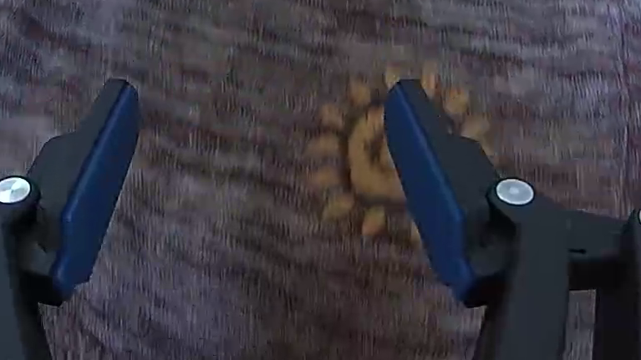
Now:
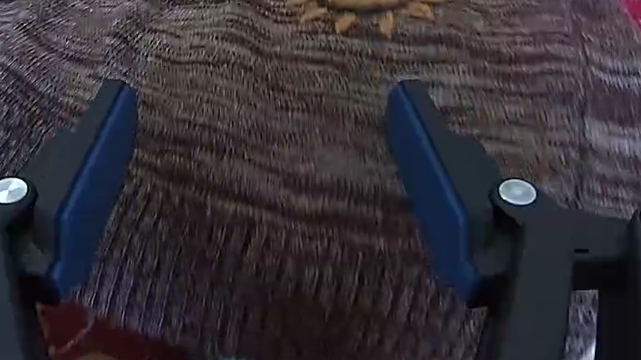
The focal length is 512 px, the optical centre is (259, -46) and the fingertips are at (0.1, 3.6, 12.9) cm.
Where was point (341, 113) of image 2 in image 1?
[362, 335]
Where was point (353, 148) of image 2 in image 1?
out of view
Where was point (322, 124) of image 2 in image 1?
[342, 345]
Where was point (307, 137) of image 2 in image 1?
[326, 359]
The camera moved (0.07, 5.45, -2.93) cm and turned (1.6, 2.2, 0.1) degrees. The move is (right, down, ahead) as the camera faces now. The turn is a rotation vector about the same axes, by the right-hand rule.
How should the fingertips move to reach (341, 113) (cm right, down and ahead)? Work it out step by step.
Match in image 1: (362, 335)
Lens distortion: too large to triangulate
Depth ≈ 12.6 cm
Right of the camera ≈ 2.1 cm
Down from the camera ≈ 4.1 cm
From the fingertips = (right, down, depth) - fingertips = (2.1, 4.1, 12.6) - (0.1, 3.6, 12.9) = (2.0, 0.5, -0.3) cm
Would the fingertips close on that exact spot? yes
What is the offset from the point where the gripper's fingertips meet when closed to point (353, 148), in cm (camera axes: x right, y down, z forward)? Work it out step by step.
Match in image 1: out of view, so can't triangulate
Depth ≈ 11.8 cm
Right of the camera ≈ 2.3 cm
Down from the camera ≈ 4.8 cm
From the fingertips = (right, down, depth) - fingertips = (2.3, 4.8, 11.8) - (0.1, 3.6, 12.9) = (2.2, 1.2, -1.1) cm
Would the fingertips close on that exact spot? maybe
